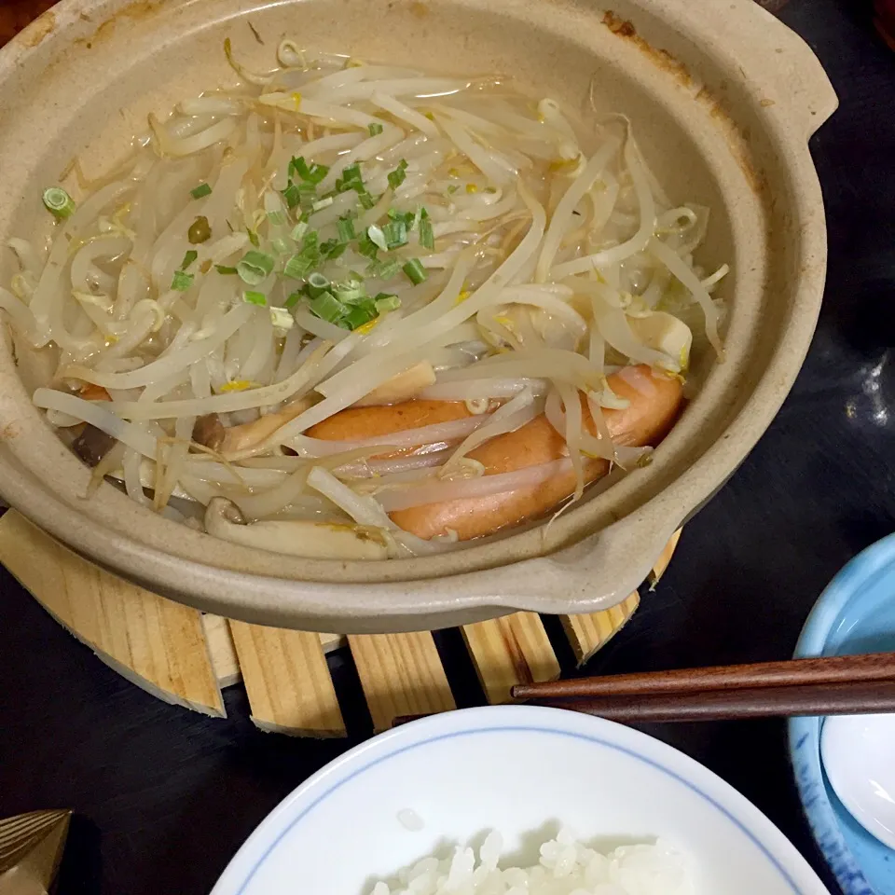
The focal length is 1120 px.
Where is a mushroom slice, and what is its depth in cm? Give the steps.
Position in the image: (295, 534)
Endpoints: (205, 521), (388, 551)
Apparent size = sqrt((388 - 205)**2 + (551 - 521)**2) = 185 px
Real size ~ 5.3 cm
Depth = focal length * real size / apparent size = 1120 * 5.3 / 185 = 32.1 cm
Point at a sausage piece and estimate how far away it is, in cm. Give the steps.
Position in the image: (542, 450)
Endpoints: (416, 534), (679, 386)
Apparent size = sqrt((679 - 416)**2 + (534 - 386)**2) = 302 px
Real size ~ 9.2 cm
Depth = focal length * real size / apparent size = 1120 * 9.2 / 302 = 34.1 cm
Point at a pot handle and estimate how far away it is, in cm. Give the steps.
Position in the image: (585, 568)
Endpoints: (494, 601), (679, 527)
Apparent size = sqrt((679 - 494)**2 + (601 - 527)**2) = 199 px
Real size ~ 5.2 cm
Depth = focal length * real size / apparent size = 1120 * 5.2 / 199 = 29.3 cm
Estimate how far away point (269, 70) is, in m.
0.407
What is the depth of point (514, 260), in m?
0.359
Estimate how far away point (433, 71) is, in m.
0.411
